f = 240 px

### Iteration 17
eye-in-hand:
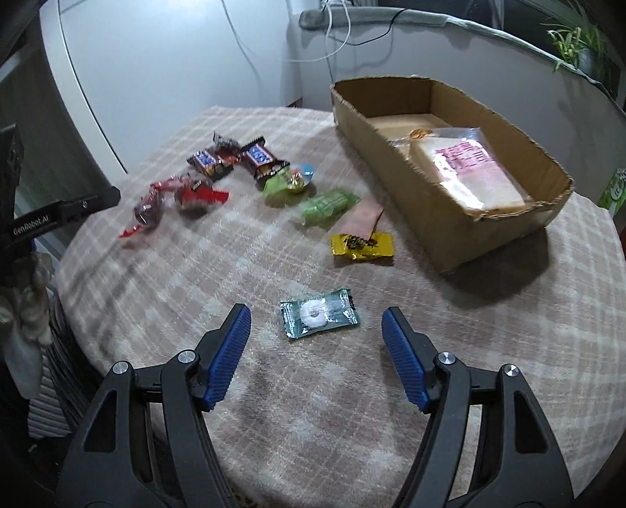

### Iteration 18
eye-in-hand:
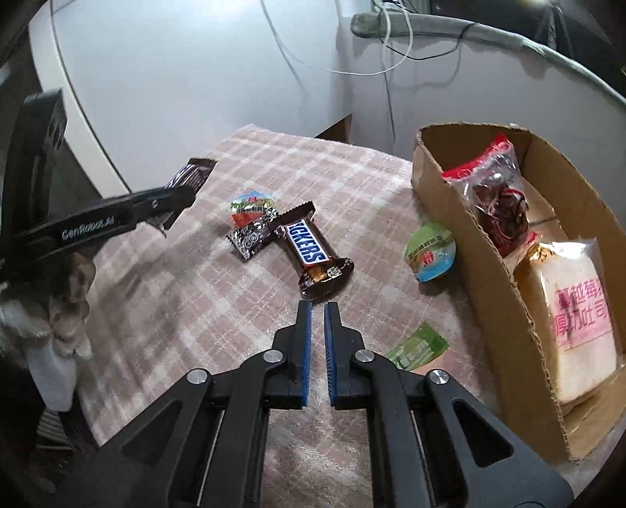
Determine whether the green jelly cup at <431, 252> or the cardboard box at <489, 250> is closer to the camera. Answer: The cardboard box
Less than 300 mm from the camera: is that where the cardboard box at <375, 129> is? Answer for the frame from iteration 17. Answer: Yes
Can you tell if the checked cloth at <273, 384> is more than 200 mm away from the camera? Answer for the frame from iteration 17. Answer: No
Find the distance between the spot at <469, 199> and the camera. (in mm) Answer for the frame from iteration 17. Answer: 146 mm
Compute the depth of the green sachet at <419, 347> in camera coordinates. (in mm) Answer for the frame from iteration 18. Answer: 126 mm
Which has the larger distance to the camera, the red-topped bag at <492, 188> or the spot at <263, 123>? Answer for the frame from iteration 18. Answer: The spot at <263, 123>
